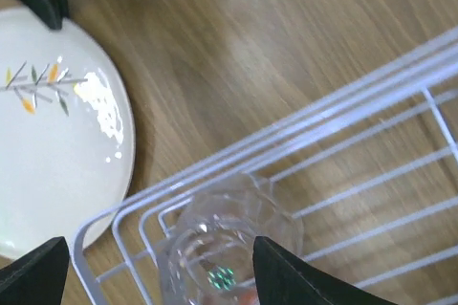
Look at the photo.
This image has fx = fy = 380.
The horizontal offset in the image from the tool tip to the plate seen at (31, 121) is 11.5 centimeters to the left.
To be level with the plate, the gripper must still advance 17.3 centimeters.
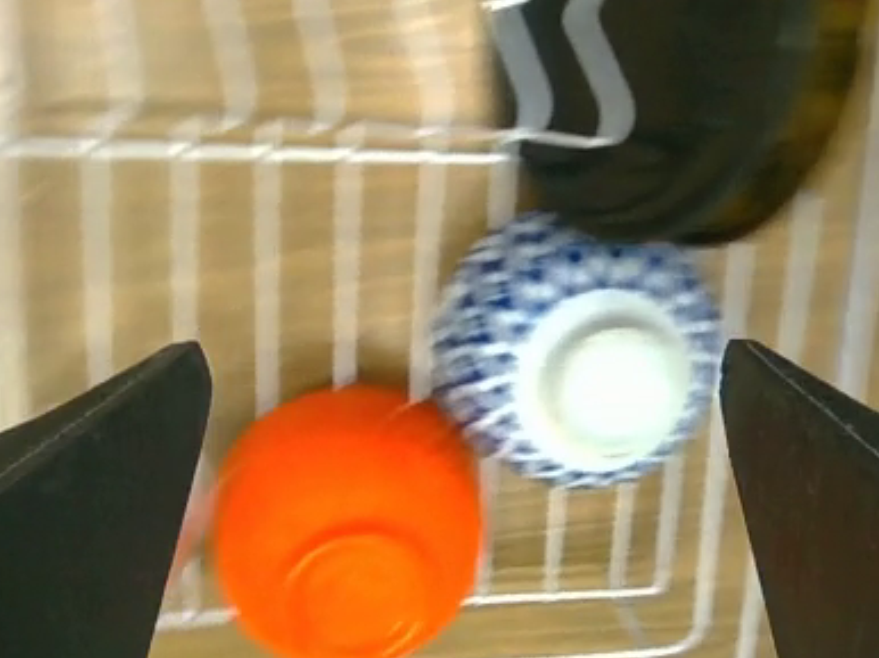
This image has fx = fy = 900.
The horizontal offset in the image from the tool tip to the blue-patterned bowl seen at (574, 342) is 3.3 centimeters to the right.
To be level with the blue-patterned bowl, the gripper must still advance 9.2 centimeters.
